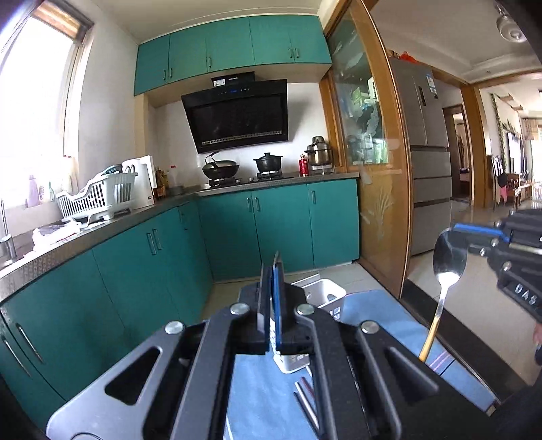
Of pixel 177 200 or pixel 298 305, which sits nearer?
pixel 298 305

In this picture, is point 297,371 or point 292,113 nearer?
point 297,371

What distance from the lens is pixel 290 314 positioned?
81 millimetres

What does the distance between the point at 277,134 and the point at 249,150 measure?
1.025 feet

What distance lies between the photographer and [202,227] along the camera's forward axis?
153.4cm

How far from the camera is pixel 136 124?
139.8 centimetres

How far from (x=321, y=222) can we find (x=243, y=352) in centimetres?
157.4

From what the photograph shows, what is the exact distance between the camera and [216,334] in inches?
2.46

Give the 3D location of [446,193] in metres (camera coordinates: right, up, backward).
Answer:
(1.654, 0.208, -1.438)

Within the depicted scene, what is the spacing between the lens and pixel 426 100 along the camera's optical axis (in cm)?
125.8

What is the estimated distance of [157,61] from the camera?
1.282 metres

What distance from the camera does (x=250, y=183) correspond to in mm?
1480

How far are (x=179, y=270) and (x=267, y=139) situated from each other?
4.559 ft

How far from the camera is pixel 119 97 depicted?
112.5 centimetres

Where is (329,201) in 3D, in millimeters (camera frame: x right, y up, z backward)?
(445, 102, -1559)

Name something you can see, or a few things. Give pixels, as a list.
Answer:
- gold-handled spoon (449,261)

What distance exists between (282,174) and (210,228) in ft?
2.770

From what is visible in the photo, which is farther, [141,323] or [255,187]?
[255,187]
